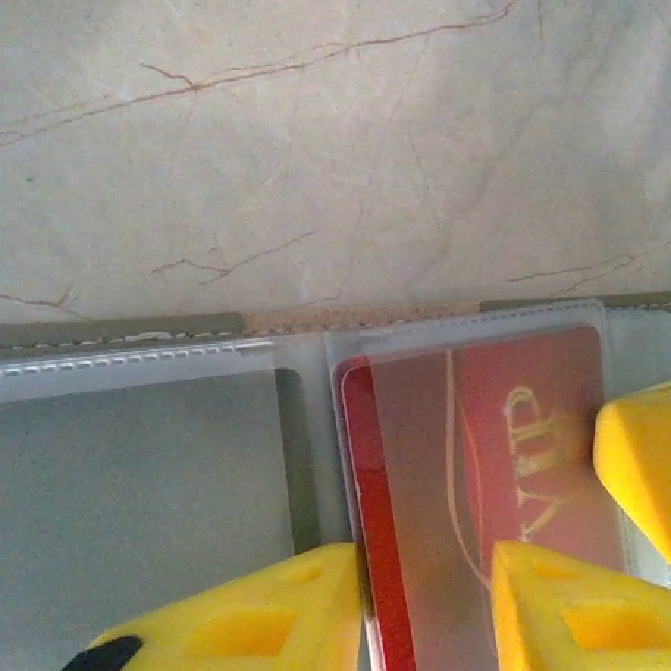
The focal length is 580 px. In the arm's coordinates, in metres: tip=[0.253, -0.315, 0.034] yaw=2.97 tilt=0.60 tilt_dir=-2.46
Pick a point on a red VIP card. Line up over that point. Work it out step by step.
Red VIP card: at (470, 439)
Spot straight below the gripper: (417, 564)
Gap right in the picture ≈ 0.010 m
Gap up in the picture ≈ 0.020 m
Picture right, in the arm's axes = (cos(yaw), sin(yaw)) = (cos(2.97), sin(2.97)) = (-0.985, 0.171)
Picture up, in the arm's axes = (-sin(yaw), cos(yaw)) = (-0.171, -0.985)
Move = gap right × picture right + gap up × picture up = 0.010 × (-0.985, 0.171) + 0.020 × (-0.171, -0.985) = (-0.013, -0.018) m
Goal = tip + move = (0.253, -0.315) + (-0.013, -0.018) = (0.240, -0.333) m
Distance to move = √((-0.013)² + (-0.018)²) = 0.022 m
Lined up already (within 0.02 m)? 0.022 ≥ 0.02, so no
